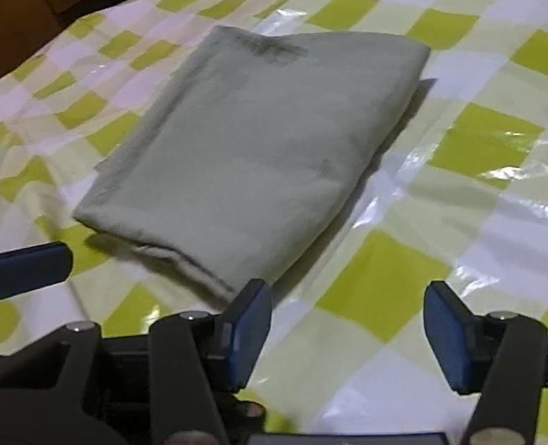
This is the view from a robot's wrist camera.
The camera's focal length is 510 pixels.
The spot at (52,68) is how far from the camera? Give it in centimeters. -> 64.8 cm.
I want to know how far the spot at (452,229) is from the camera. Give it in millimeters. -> 262 mm.
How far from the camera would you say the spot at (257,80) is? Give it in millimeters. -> 382 mm.
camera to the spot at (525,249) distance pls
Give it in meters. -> 0.234 m.
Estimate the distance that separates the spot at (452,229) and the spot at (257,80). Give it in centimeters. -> 19.5 cm.
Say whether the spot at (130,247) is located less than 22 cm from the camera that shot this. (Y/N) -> N.
